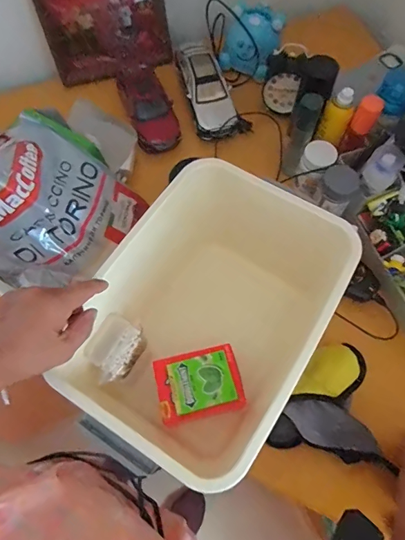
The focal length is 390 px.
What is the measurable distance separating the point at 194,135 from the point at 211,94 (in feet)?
0.244

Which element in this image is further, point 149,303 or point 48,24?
point 48,24

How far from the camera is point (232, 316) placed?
58.1 cm

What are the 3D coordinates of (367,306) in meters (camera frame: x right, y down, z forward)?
(0.240, 0.053, 0.572)

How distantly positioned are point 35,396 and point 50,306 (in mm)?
320

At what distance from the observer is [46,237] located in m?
0.457

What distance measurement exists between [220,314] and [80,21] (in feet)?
1.908

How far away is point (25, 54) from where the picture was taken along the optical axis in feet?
2.461

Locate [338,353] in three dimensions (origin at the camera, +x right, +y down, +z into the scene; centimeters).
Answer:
(18.5, 11.4, 53.2)

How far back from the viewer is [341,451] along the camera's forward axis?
0.492 m

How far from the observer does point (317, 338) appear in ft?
1.295

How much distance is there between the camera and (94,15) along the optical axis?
0.705 meters

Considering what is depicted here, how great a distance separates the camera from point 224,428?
54.3cm

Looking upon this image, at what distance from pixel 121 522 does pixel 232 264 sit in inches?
13.75

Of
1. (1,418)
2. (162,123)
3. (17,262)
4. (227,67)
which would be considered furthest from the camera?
(227,67)

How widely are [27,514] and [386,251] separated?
533 mm

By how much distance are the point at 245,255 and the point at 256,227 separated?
0.144 feet

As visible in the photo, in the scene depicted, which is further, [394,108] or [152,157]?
[152,157]

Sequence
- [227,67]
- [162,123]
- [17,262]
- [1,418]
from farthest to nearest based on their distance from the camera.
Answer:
[227,67]
[162,123]
[1,418]
[17,262]

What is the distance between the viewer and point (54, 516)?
0.271 metres

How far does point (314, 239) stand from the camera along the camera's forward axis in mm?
522

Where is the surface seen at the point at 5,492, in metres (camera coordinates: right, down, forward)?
(-0.131, 0.148, 0.262)
